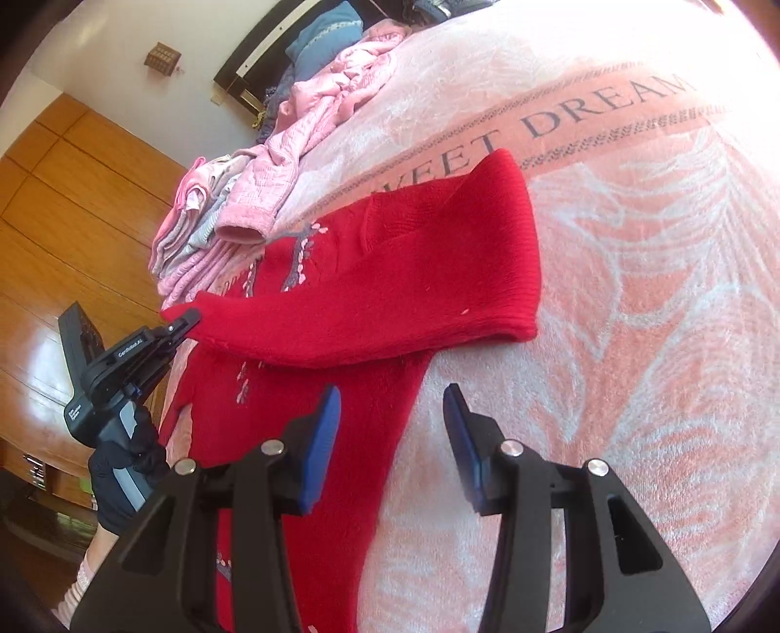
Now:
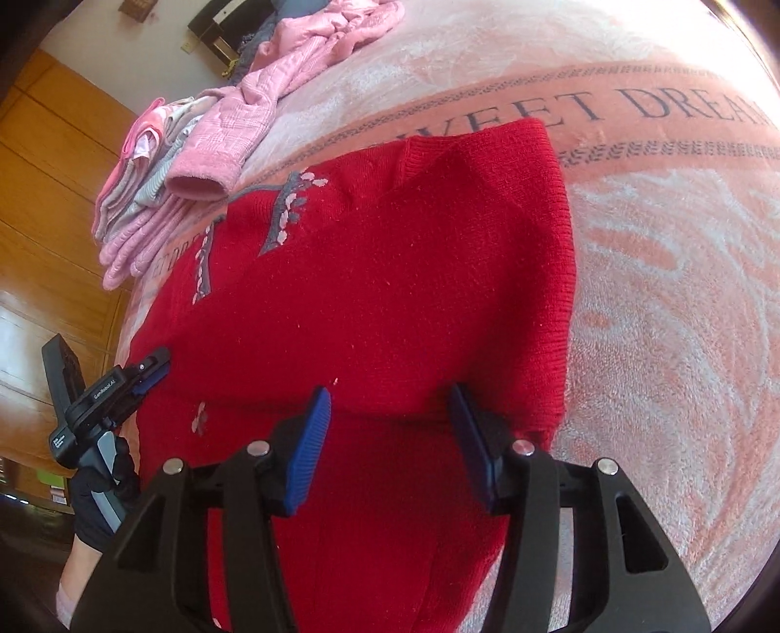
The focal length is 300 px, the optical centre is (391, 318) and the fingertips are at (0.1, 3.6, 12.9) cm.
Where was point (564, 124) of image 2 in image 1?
[468, 165]
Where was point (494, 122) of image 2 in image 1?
[426, 175]
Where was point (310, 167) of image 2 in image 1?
[318, 219]
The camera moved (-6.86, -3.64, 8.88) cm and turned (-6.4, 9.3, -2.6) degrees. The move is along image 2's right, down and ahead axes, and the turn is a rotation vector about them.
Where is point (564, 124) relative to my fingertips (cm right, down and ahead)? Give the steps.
Same point in image 1: (468, 165)
Lens distortion: too large to triangulate
Depth ≈ 13.1 cm
Right of the camera ≈ 10.5 cm
Down from the camera ≈ -11.9 cm
Offset = (right, down, depth) - fingertips = (10.5, -11.9, 13.1) - (0.1, 3.6, 12.9) = (10.4, -15.5, 0.2) cm
Is that point where the fingertips would close? no
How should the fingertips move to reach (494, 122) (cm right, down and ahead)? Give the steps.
Same point in image 1: (426, 175)
Lens distortion: too large to triangulate
Depth ≈ 15.8 cm
Right of the camera ≈ 6.8 cm
Down from the camera ≈ -13.0 cm
Offset = (right, down, depth) - fingertips = (6.8, -13.0, 15.8) - (0.1, 3.6, 12.9) = (6.7, -16.6, 2.9) cm
Is that point where the fingertips would close? no
